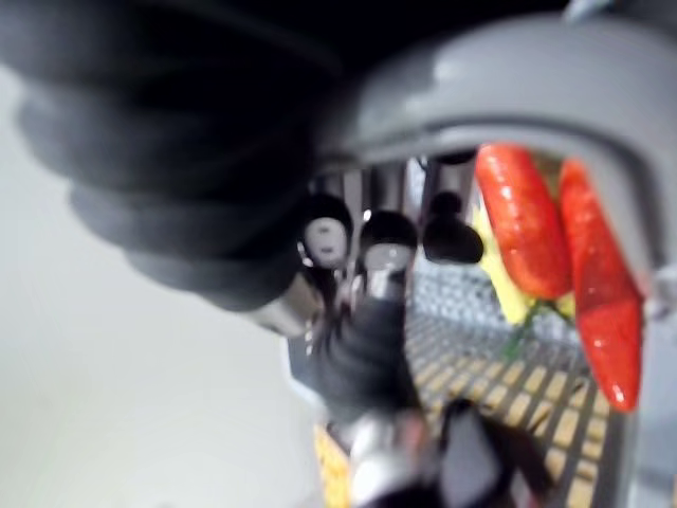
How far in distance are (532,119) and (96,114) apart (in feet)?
0.201

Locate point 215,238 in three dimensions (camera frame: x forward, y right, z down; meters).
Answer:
(0.060, -0.022, -0.005)

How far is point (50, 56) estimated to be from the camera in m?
0.038

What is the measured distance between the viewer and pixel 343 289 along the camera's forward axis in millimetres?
145

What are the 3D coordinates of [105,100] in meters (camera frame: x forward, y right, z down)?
(0.043, -0.030, -0.022)

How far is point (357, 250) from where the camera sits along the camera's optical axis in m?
0.113

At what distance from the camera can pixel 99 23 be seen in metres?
0.037

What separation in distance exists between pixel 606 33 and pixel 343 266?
7.9 centimetres

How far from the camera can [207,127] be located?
0.159 ft

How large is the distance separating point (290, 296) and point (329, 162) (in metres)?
0.038

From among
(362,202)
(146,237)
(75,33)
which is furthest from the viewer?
(362,202)

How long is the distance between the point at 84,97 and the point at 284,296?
0.182ft

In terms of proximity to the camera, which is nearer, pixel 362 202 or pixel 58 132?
pixel 58 132

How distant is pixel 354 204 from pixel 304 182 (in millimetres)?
38

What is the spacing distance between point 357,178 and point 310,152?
1.33 inches

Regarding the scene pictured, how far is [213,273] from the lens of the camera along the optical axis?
0.067 m

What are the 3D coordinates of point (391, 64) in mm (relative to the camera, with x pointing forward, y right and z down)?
(50, 10, -32)

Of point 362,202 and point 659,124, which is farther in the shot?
point 362,202

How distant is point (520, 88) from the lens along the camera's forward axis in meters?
0.044

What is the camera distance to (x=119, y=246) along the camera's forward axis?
0.061m

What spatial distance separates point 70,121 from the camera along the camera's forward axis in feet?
0.147

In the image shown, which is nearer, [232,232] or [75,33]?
[75,33]

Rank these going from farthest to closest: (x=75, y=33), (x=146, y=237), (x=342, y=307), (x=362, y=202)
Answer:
1. (x=342, y=307)
2. (x=362, y=202)
3. (x=146, y=237)
4. (x=75, y=33)
